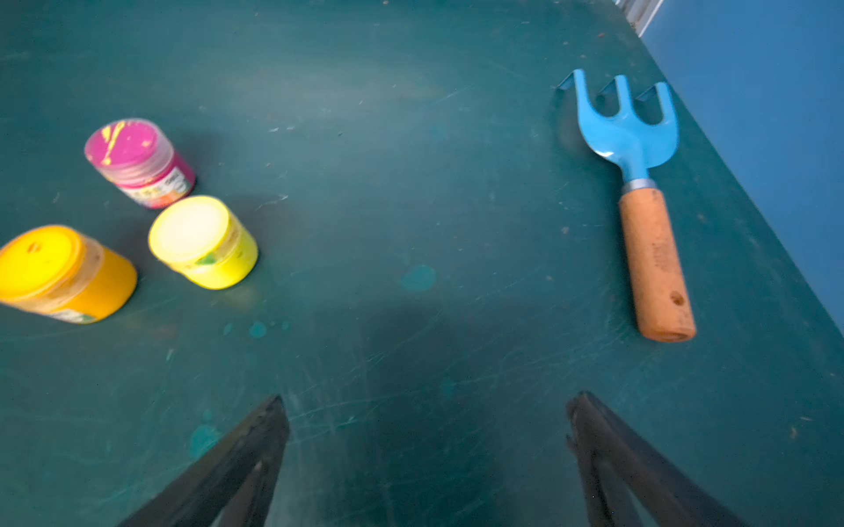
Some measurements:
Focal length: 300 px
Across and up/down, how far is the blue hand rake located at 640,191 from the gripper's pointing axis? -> Right by 13.4 centimeters / up by 3.5 centimeters.
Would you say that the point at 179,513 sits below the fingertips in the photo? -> Yes.
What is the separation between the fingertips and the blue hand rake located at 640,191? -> Approximately 18.2 centimeters.
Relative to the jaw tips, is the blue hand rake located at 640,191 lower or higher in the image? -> Higher.
